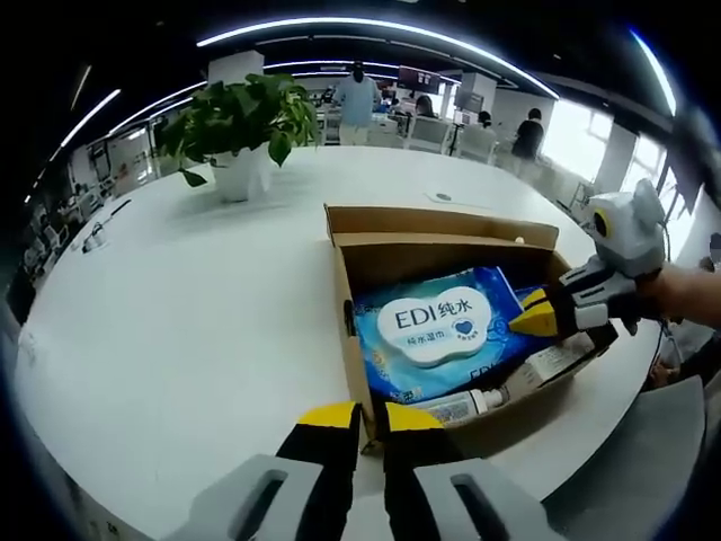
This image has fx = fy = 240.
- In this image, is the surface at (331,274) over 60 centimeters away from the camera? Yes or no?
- no
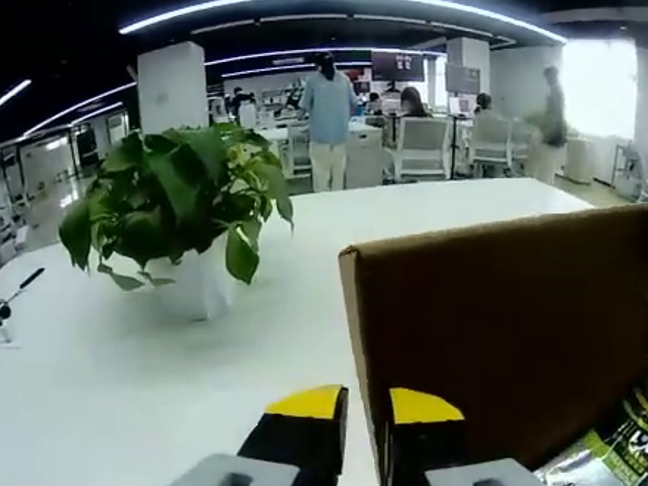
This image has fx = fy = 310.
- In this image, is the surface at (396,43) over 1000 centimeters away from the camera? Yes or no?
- no
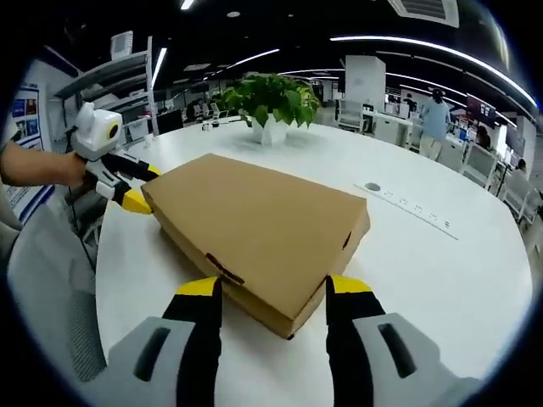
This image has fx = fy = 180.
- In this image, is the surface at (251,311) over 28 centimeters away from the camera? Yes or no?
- no
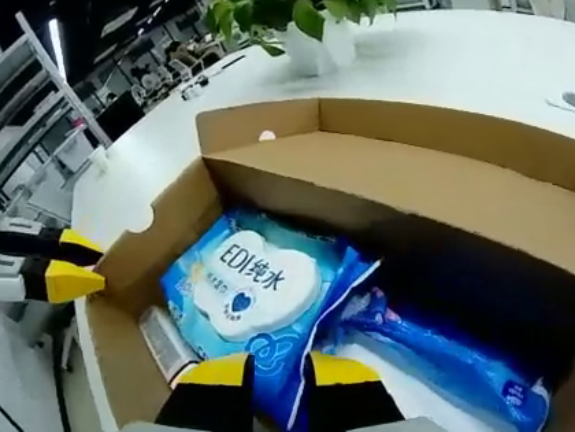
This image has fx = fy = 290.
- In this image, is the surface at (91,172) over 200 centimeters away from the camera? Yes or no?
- no
